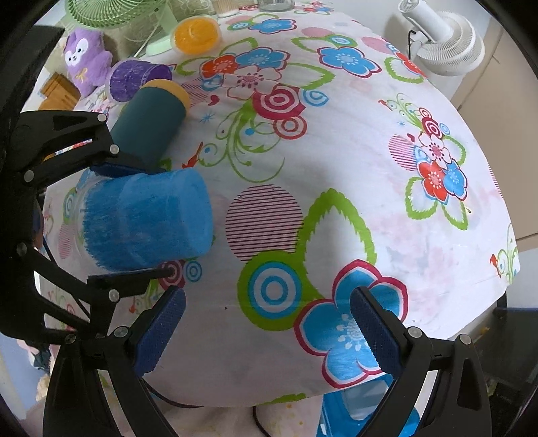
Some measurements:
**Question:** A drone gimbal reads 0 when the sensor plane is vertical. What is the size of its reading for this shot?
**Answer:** 73°

